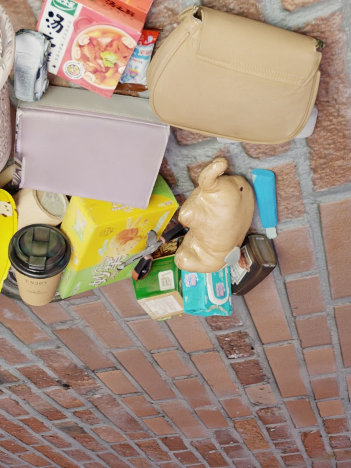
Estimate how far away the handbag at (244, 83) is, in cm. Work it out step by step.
Opposite edges: (148, 66), (316, 111)
True span across the line of sight ~ 21.1 cm
Apparent span = sqrt((316 - 148)**2 + (111 - 66)**2) = 174 px
Focal length ~ 600 px
Depth = focal length * true span / apparent span = 600 * 21.1 / 174 = 72.8 cm
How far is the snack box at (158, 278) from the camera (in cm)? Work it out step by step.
Opposite edges: (163, 243), (166, 319)
True span across the line of sight ~ 13.9 cm
Apparent span = sqrt((166 - 163)**2 + (319 - 243)**2) = 76 px
Depth = focal length * true span / apparent span = 600 * 13.9 / 76 = 109.7 cm
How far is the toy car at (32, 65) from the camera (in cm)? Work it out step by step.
Opposite edges: (33, 30), (29, 102)
True span across the line of sight ~ 8.4 cm
Apparent span = sqrt((33 - 29)**2 + (102 - 30)**2) = 72 px
Depth = focal length * true span / apparent span = 600 * 8.4 / 72 = 70.0 cm
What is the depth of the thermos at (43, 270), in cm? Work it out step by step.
Opposite edges: (39, 223), (39, 306)
True span across the line of sight ~ 12.6 cm
Apparent span = 306 - 223 = 83 px
Depth = focal length * true span / apparent span = 600 * 12.6 / 83 = 91.1 cm
